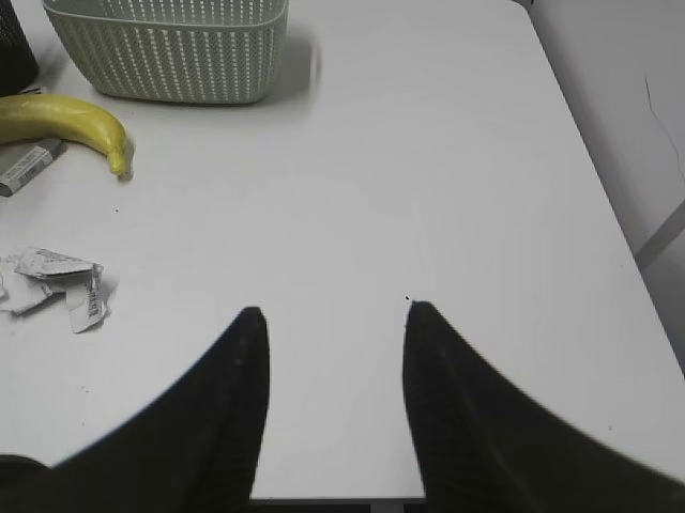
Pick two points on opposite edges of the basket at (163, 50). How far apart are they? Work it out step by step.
Real size ~ 18.6 cm
Edges: (67, 51), (282, 51)
Apparent size = 282 - 67 = 215 px
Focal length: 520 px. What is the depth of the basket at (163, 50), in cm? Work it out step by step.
Depth = focal length * real size / apparent size = 520 * 18.6 / 215 = 45.0 cm
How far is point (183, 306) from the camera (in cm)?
37.8
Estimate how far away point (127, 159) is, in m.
0.462
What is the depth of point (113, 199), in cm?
43.4
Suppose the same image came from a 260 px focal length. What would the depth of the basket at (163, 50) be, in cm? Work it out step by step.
Depth = focal length * real size / apparent size = 260 * 18.6 / 215 = 22.5 cm
